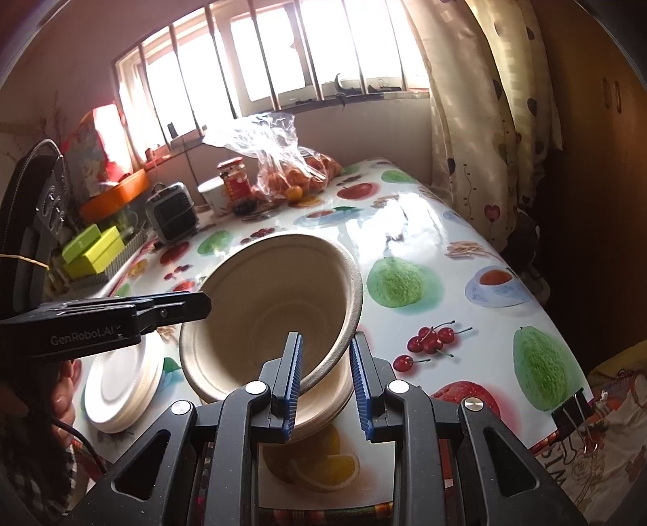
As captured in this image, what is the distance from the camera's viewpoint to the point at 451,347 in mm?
204

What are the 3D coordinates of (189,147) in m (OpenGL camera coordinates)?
(-0.461, 0.442, -0.691)

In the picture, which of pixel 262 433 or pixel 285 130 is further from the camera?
pixel 285 130

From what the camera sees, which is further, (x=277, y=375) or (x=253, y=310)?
(x=253, y=310)

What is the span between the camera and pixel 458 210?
0.53 metres

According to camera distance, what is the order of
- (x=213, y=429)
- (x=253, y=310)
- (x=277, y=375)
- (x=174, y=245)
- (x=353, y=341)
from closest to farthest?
(x=213, y=429) → (x=277, y=375) → (x=353, y=341) → (x=253, y=310) → (x=174, y=245)

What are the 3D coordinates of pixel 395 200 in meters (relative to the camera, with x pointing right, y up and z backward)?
(0.138, 0.143, -0.447)

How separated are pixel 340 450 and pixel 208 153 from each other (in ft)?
2.88

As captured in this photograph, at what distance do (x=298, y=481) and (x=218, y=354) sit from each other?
117mm

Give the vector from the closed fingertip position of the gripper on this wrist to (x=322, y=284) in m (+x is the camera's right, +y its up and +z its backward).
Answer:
(-0.001, 0.030, -0.043)

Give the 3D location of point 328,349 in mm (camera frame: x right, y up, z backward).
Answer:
(3, -50, -160)

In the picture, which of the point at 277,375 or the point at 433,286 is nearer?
the point at 277,375

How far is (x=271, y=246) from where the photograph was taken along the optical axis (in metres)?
0.19

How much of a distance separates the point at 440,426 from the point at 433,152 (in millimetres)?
830

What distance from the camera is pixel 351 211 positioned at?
1.493ft

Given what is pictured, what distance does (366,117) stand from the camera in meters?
0.65

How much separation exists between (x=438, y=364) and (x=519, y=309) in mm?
117

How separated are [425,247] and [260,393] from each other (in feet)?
1.01

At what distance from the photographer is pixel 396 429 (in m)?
0.07

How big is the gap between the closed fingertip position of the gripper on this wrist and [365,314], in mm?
142

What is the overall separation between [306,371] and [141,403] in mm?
209

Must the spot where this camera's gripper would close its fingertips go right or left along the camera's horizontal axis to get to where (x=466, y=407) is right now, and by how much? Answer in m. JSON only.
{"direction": "right", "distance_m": 0.045}

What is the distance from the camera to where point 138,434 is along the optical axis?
0.18 meters

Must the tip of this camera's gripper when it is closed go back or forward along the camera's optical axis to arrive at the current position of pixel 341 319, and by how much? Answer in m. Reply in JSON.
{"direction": "forward", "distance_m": 0.028}

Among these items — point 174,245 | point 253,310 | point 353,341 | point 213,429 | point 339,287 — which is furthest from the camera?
point 174,245

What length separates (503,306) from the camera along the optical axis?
215mm

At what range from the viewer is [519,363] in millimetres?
164
